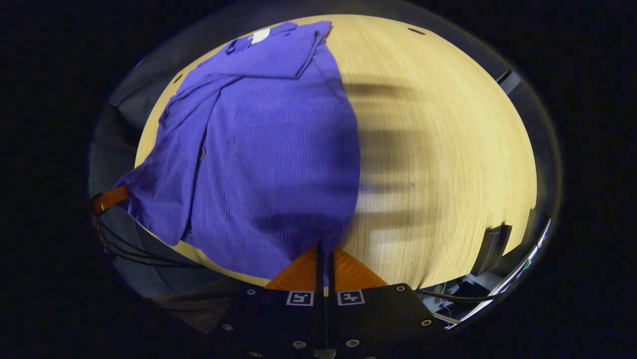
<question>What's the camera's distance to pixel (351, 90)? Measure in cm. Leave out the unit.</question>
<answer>14.9</answer>
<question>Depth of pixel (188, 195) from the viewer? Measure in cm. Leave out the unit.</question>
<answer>15.8</answer>
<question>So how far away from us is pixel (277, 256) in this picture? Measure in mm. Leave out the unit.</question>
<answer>143</answer>
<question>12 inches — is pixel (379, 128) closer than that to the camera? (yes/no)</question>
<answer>yes</answer>
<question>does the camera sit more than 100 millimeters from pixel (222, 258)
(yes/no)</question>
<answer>yes</answer>
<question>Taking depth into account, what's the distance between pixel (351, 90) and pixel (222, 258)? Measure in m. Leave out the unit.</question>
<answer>0.270</answer>
